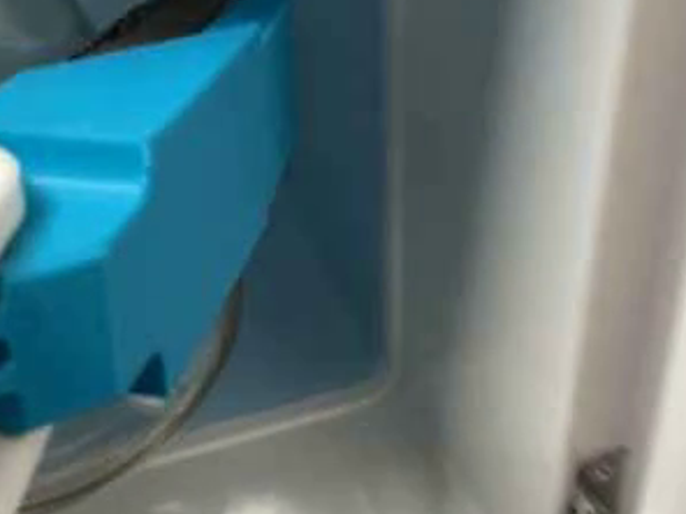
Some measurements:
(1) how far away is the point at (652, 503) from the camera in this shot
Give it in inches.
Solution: 7.3 in.
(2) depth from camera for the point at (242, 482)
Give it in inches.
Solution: 10.0 in.
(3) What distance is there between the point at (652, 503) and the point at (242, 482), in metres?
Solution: 0.106 m.
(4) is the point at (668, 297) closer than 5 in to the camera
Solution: Nope.
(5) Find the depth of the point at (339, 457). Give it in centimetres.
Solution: 25.7 cm.
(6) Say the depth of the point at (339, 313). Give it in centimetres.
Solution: 28.0 cm.
